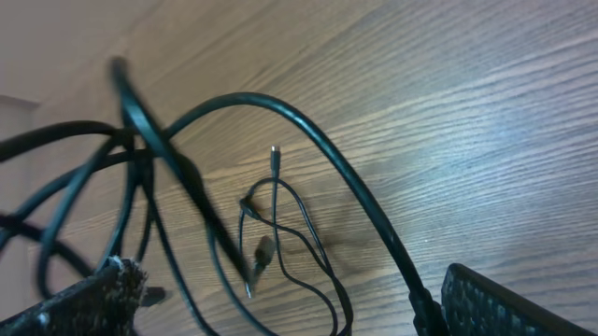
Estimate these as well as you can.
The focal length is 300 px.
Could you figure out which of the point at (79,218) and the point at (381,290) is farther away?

The point at (79,218)

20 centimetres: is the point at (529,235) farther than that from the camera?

Yep

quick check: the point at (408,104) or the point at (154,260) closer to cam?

The point at (408,104)

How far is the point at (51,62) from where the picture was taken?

70.9 centimetres

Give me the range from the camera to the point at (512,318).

6.6 centimetres

